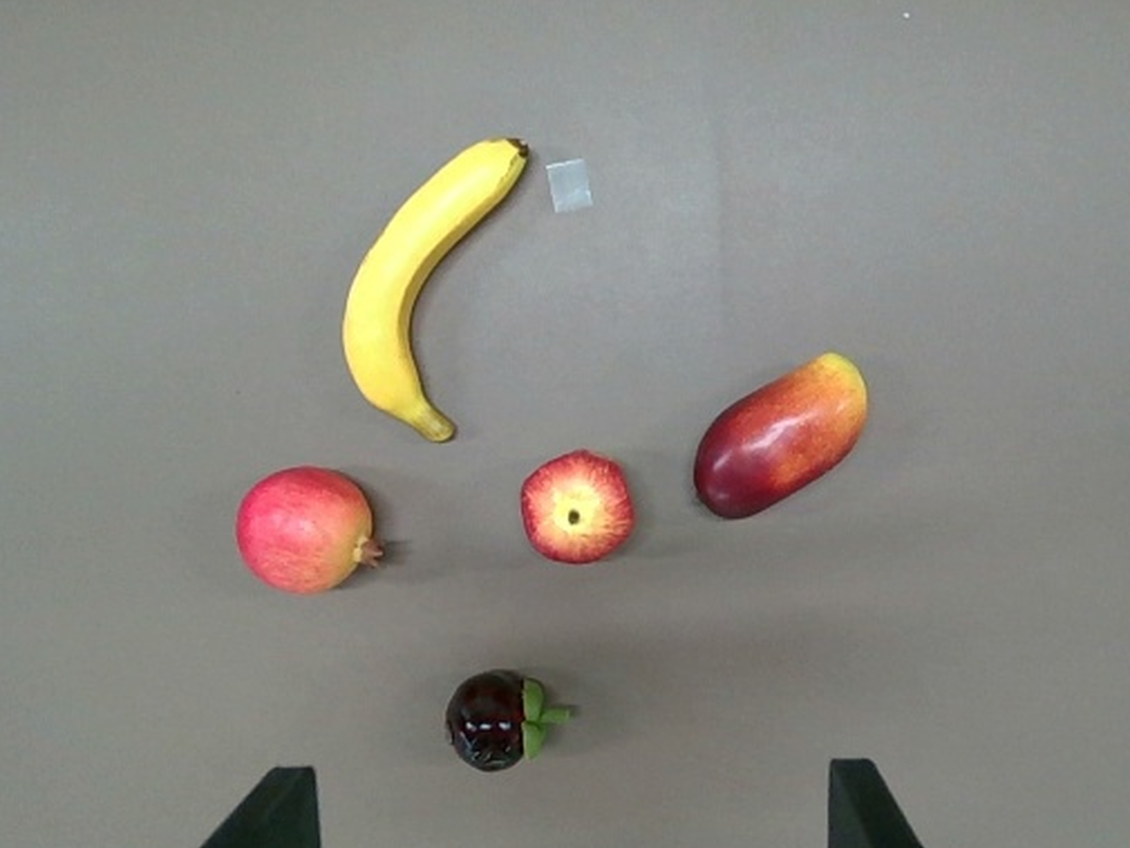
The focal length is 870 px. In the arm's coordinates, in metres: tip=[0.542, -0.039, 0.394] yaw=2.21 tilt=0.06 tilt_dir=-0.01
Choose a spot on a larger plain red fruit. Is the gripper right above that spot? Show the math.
Larger plain red fruit: at (307, 531)
Going straight down, the gripper lands at: (640, 467)
Error right in the picture ≈ -0.194 m
Error up in the picture ≈ -0.024 m
Picture right, in the arm's axes = (cos(yaw), sin(yaw)) = (cos(2.21), sin(2.21)) = (-0.597, 0.803)
Picture up, in the arm's axes = (-sin(yaw), cos(yaw)) = (-0.803, -0.597)
Move = error right * picture right + error up * picture up = -0.194 * (-0.597, 0.803) + (-0.024) * (-0.803, -0.597) = (0.135, -0.141) m
Goal = tip + move = (0.542, -0.039) + (0.135, -0.141) = (0.677, -0.180) m
Length of the move = sqrt(0.135^2 + (-0.141)^2) = 0.195 m
Lined up (within 0.02 m)? 0.195 >= 0.02, so no
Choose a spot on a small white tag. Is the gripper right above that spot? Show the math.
Small white tag: at (569, 184)
Going straight down, the gripper lands at: (640, 467)
Error right in the picture ≈ -0.041 m
Error up in the picture ≈ 0.178 m
Picture right, in the arm's axes = (cos(yaw), sin(yaw)) = (cos(2.21), sin(2.21)) = (-0.597, 0.803)
Picture up, in the arm's axes = (-sin(yaw), cos(yaw)) = (-0.803, -0.597)
Move = error right * picture right + error up * picture up = -0.041 * (-0.597, 0.803) + 0.178 * (-0.803, -0.597) = (-0.118, -0.139) m
Goal = tip + move = (0.542, -0.039) + (-0.118, -0.139) = (0.424, -0.178) m
Length of the move = sqrt((-0.118)^2 + (-0.139)^2) = 0.182 m
Lined up (within 0.02 m)? 0.182 >= 0.02, so no
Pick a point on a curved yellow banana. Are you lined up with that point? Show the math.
Curved yellow banana: at (408, 283)
Going straight down, the gripper lands at: (640, 467)
Error right in the picture ≈ -0.138 m
Error up in the picture ≈ 0.118 m
Picture right, in the arm's axes = (cos(yaw), sin(yaw)) = (cos(2.21), sin(2.21)) = (-0.597, 0.803)
Picture up, in the arm's axes = (-sin(yaw), cos(yaw)) = (-0.803, -0.597)
Move = error right * picture right + error up * picture up = -0.138 * (-0.597, 0.803) + 0.118 * (-0.803, -0.597) = (-0.012, -0.181) m
Goal = tip + move = (0.542, -0.039) + (-0.012, -0.181) = (0.530, -0.220) m
Length of the move = sqrt((-0.012)^2 + (-0.181)^2) = 0.181 m
Lined up (within 0.02 m)? 0.181 >= 0.02, so no
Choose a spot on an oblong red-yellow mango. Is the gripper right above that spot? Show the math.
Oblong red-yellow mango: at (779, 437)
Going straight down, the gripper lands at: (640, 467)
Error right in the picture ≈ 0.081 m
Error up in the picture ≈ 0.024 m
Picture right, in the arm's axes = (cos(yaw), sin(yaw)) = (cos(2.21), sin(2.21)) = (-0.597, 0.803)
Picture up, in the arm's axes = (-sin(yaw), cos(yaw)) = (-0.803, -0.597)
Move = error right * picture right + error up * picture up = 0.081 * (-0.597, 0.803) + 0.024 * (-0.803, -0.597) = (-0.068, 0.051) m
Goal = tip + move = (0.542, -0.039) + (-0.068, 0.051) = (0.474, 0.012) m
Length of the move = sqrt((-0.068)^2 + 0.051^2) = 0.085 m
Lined up (within 0.02 m)? 0.085 >= 0.02, so no
